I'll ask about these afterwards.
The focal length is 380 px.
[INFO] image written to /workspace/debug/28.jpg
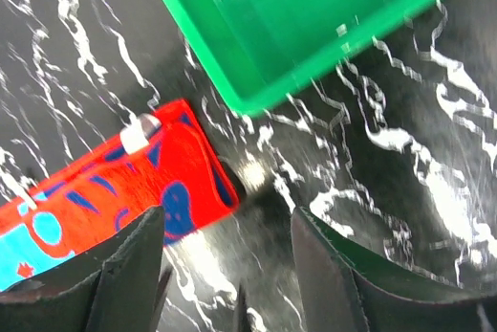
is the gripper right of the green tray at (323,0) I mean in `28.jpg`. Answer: No
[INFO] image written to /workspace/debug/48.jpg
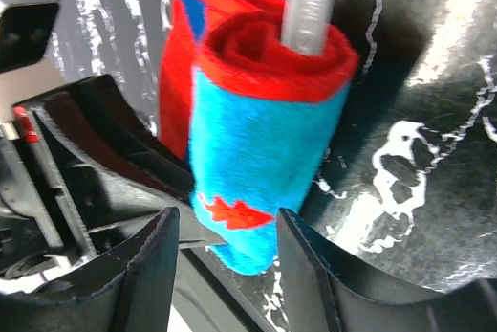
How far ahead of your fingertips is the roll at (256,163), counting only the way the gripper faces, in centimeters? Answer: 1.5 centimetres
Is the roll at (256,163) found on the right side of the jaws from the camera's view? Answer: Yes
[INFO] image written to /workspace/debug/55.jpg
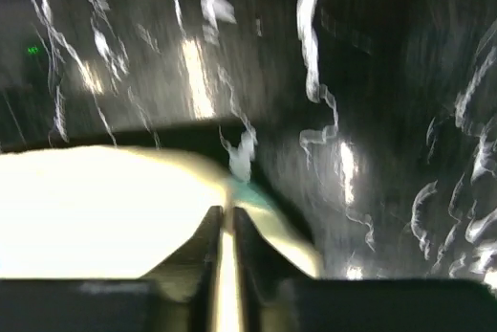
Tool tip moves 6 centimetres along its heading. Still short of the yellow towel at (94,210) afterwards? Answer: No
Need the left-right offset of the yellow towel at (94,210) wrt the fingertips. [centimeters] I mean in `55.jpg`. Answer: 7.9 centimetres left
